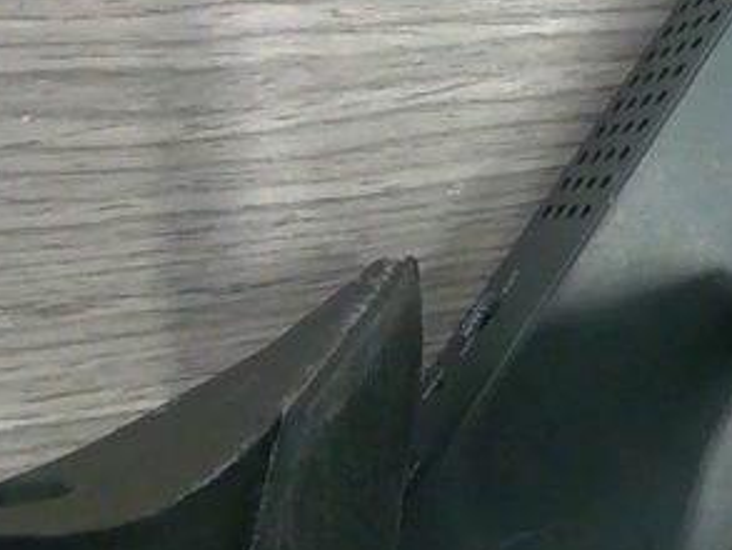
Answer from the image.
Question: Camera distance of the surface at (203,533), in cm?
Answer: ~7.2 cm

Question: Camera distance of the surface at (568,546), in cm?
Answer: ~13.8 cm

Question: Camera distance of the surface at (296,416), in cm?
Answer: ~9.7 cm

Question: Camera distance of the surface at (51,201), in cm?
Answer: ~15.1 cm

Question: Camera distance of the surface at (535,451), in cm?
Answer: ~13.6 cm

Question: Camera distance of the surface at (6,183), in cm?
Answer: ~15.0 cm

